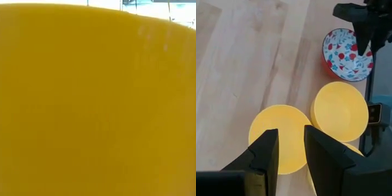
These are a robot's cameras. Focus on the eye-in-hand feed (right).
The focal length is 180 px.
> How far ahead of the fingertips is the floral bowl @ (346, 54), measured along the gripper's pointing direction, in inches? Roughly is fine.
13 inches
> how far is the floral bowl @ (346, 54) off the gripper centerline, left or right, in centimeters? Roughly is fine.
16 centimeters to the right
